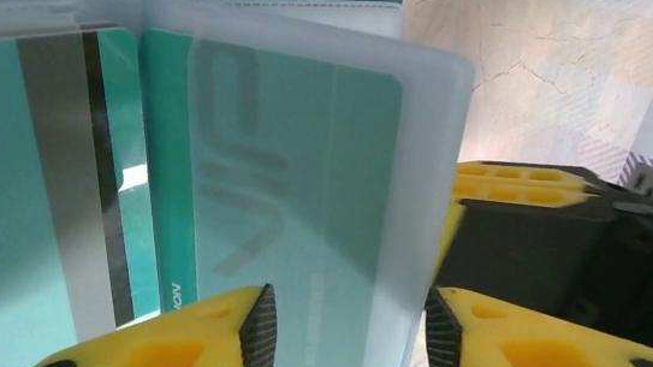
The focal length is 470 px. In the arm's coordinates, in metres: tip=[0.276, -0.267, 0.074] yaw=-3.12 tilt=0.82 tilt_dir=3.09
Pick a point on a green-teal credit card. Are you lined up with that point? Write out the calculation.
Green-teal credit card: at (283, 203)
Where the gripper would land, going straight down: (321, 289)
Gap right in the image ≈ 0.000 m
Gap up in the image ≈ 0.016 m
Image right, in the arm's axes = (cos(yaw), sin(yaw)) = (cos(-3.12), sin(-3.12)) = (-1.000, -0.022)
Image up, in the arm's axes = (-sin(yaw), cos(yaw)) = (0.022, -1.000)
Move = gap right × image right + gap up × image up = 0.000 × (-1.000, -0.022) + 0.016 × (0.022, -1.000) = (0.000, -0.016) m
Goal = tip + move = (0.276, -0.267) + (0.000, -0.016) = (0.276, -0.283) m
Length of the move = √(0.000² + (-0.016)²) = 0.016 m
Lined up (within 0.02 m)? 0.016 < 0.02, so yes
